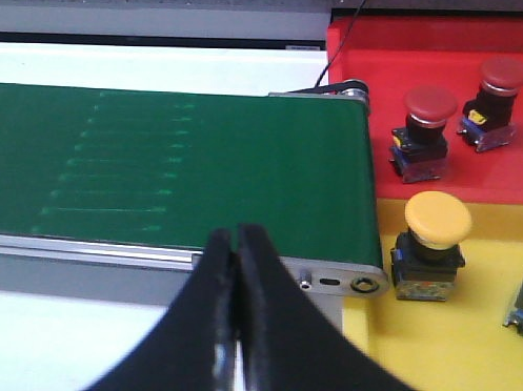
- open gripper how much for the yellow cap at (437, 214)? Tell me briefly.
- The yellow cap at (437, 214): about 3.7 cm.
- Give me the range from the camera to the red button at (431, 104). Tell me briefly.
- About 38.6 cm.
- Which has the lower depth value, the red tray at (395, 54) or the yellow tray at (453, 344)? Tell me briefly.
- Should be the yellow tray.
